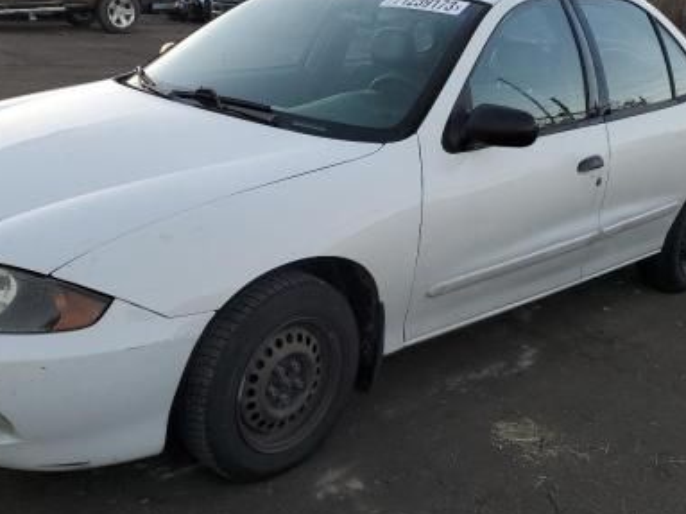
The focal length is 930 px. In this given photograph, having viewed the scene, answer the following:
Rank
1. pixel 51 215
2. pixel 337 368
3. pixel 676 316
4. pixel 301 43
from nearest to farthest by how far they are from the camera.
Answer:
pixel 51 215 < pixel 337 368 < pixel 301 43 < pixel 676 316

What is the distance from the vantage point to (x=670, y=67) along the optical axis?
15.8ft

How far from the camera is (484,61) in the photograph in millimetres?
3628

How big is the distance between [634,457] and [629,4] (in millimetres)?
2347

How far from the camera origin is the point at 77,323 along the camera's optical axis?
8.10 feet

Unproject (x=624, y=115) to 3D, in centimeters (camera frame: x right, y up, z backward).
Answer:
(126, 64, -432)

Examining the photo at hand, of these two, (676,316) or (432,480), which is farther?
(676,316)

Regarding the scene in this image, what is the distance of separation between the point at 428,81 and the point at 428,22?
0.39m

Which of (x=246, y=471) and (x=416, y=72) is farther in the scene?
(x=416, y=72)

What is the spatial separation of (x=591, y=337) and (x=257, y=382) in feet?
7.26

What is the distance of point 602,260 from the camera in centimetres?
450

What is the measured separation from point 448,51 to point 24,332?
1.95 metres

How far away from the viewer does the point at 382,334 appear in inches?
130

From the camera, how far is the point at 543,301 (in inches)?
197

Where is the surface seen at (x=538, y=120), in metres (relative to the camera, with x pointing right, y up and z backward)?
(0.78, 0.55, -3.82)

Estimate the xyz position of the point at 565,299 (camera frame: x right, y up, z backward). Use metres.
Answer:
(1.17, -0.23, -5.06)

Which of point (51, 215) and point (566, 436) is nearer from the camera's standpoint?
point (51, 215)

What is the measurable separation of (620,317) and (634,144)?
0.97m

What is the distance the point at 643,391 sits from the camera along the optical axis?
4042 millimetres

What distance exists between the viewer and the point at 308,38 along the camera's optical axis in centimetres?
392

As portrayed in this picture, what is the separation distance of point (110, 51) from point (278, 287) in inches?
504

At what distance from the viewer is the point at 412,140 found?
331 centimetres

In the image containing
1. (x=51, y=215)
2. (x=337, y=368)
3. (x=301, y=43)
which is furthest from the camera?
(x=301, y=43)
